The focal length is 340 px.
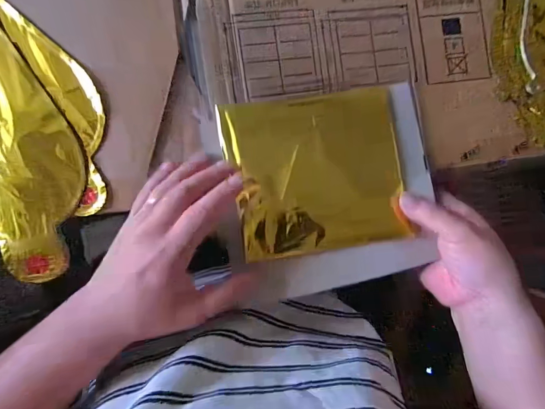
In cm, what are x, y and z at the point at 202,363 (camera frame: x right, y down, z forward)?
(-5.2, 11.7, 24.8)

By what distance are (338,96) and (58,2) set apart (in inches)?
9.79

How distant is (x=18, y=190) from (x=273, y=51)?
23.9cm

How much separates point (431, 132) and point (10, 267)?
0.371m

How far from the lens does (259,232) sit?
28.7 cm

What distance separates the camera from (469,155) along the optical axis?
31.4 cm

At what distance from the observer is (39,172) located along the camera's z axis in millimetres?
270

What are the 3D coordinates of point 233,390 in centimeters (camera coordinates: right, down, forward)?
(-2.6, 12.4, 22.4)

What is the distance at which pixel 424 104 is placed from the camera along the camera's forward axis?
12.18 inches

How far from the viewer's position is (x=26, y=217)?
0.264 metres

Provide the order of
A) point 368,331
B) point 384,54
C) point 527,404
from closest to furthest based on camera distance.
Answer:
point 527,404, point 384,54, point 368,331

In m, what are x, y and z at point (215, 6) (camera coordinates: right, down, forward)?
(-0.050, -0.175, 0.296)

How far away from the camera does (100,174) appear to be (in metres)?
0.277

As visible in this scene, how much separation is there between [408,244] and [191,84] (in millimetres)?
235

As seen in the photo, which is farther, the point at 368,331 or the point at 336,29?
the point at 368,331

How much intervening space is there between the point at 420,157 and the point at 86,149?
11.35 inches

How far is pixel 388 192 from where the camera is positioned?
0.299m

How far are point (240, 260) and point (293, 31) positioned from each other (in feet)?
0.682

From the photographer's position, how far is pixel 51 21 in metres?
0.277

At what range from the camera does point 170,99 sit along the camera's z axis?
288 mm

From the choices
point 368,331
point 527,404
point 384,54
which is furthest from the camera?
point 368,331

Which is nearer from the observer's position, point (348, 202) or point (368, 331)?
point (348, 202)
